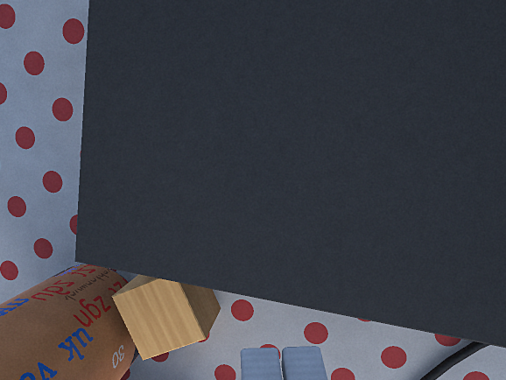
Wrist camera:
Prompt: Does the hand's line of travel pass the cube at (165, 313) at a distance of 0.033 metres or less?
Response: No.

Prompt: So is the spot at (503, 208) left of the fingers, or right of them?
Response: Right.

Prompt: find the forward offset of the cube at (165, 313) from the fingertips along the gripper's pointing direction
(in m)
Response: 0.060 metres.

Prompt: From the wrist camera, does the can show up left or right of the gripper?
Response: Left.

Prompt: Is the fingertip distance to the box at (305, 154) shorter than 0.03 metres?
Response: No.

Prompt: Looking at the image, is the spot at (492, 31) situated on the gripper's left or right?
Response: Right.

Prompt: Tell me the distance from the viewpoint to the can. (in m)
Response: 0.142 metres.

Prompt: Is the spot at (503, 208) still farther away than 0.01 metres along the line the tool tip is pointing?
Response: Yes.

